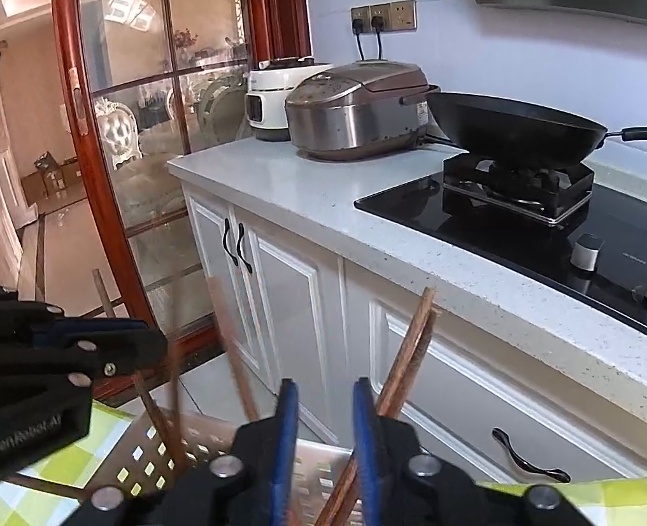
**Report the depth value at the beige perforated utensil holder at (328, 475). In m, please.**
About 0.188 meters.

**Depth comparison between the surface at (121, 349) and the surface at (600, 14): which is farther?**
The surface at (600, 14).

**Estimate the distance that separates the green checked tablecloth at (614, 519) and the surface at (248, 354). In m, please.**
About 1.131 meters.

